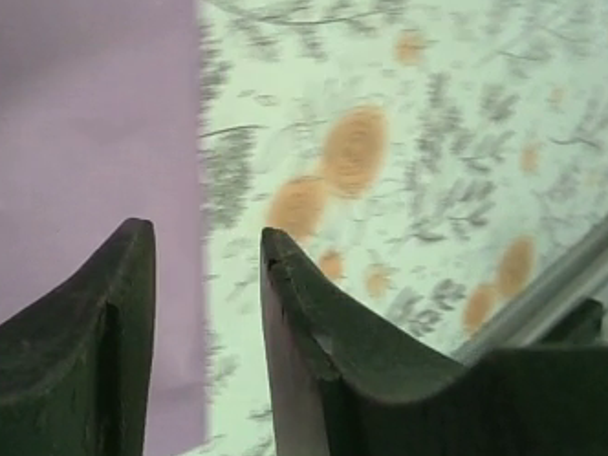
Q1. Give me the range from the camera to the point at column 187, row 266. (Unit: millimetres)
A1. 259 mm.

Q2. I'd like to know which is nearer the camera: the point at column 63, row 206 or the point at column 440, row 244.
A2. The point at column 63, row 206.

Q3. What distance separates the point at column 414, row 206 from the camera in millimetres?
A3. 356 mm.

Q4. When you look at this picture and think about how far things are from the camera, which would you say is nearer, the point at column 601, row 204 or the point at column 46, row 193?
A4. The point at column 46, row 193.

Q5. Between the point at column 414, row 206 and the point at column 63, row 206, how far is it in millimetres?
A5. 190 mm.

Q6. Looking at this photo, what's the depth of the point at column 178, row 114 in millimetres?
A6. 237 mm.

